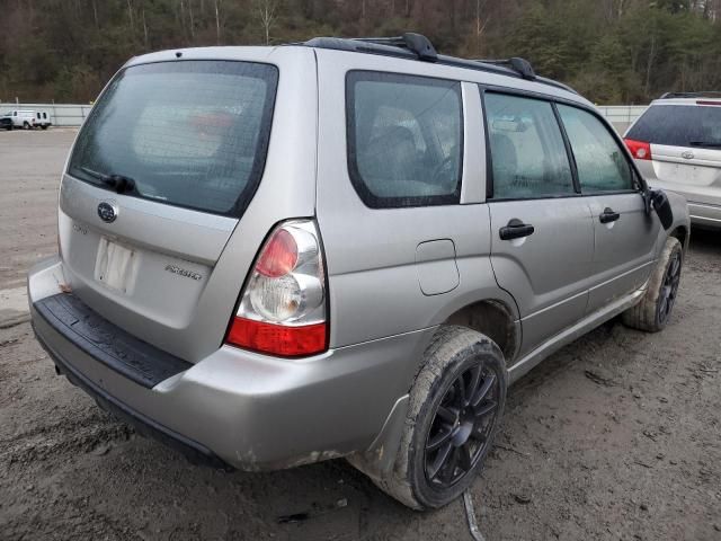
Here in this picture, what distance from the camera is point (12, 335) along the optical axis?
3.92 m

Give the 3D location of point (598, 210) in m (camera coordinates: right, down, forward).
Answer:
(1.31, -0.33, 3.24)

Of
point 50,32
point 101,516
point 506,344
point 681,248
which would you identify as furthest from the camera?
point 50,32

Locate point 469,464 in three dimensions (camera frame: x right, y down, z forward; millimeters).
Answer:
(468, 836, 2545)

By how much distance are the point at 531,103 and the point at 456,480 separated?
185 centimetres

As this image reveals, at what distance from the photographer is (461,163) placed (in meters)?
2.43

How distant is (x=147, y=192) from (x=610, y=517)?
224 cm

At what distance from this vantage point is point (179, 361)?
202 cm

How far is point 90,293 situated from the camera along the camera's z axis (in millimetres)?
2387

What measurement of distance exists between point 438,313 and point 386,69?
0.93m

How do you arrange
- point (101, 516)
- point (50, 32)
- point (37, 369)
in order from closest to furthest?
point (101, 516) → point (37, 369) → point (50, 32)

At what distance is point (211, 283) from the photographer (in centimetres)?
191

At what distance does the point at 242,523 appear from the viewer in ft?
7.63

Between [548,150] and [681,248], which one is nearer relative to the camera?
[548,150]

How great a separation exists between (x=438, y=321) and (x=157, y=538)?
1326mm

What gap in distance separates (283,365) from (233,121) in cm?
85

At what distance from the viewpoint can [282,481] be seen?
259 centimetres

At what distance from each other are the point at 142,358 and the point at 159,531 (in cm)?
71

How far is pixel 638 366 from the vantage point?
3.88 meters

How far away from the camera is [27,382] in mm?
3291

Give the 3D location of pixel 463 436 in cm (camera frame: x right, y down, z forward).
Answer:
(43, 70, 248)

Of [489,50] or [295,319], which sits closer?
[295,319]

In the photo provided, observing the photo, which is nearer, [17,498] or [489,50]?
[17,498]
